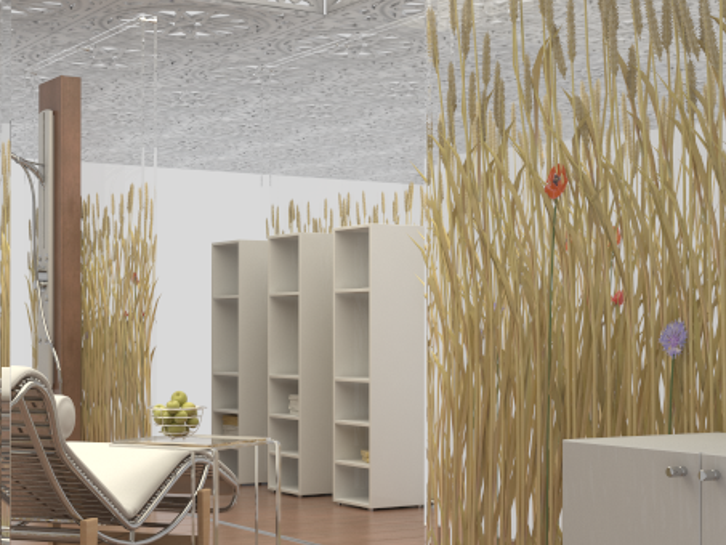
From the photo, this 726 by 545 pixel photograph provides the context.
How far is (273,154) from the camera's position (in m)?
8.87

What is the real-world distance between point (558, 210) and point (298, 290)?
5071 millimetres

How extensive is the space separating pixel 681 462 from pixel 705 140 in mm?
709

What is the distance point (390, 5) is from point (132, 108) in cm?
165

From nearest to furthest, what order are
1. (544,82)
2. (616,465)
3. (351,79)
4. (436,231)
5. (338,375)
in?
(616,465) → (544,82) → (436,231) → (338,375) → (351,79)

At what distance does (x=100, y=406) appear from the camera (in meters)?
7.94

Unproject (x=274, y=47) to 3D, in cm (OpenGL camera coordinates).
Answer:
(-58, 147, -937)

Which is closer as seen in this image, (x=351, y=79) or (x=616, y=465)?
(x=616, y=465)

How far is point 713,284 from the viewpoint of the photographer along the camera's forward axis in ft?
8.30

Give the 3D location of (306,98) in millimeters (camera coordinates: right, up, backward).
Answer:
(-339, 1039, -8547)

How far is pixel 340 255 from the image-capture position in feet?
25.0

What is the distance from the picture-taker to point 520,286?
2.97 m

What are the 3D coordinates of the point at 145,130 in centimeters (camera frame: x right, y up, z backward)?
(-118, 77, -767)

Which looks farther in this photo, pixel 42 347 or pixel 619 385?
pixel 42 347

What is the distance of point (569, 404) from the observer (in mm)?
2832

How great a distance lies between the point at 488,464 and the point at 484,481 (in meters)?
0.04

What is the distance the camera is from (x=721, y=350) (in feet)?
8.24

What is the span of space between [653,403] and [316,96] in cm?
601

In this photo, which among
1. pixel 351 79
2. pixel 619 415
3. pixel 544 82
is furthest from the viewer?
pixel 351 79

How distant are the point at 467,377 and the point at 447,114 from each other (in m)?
0.59

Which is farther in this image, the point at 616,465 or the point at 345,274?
the point at 345,274

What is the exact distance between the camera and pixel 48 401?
407 cm

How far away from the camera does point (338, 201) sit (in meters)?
8.22
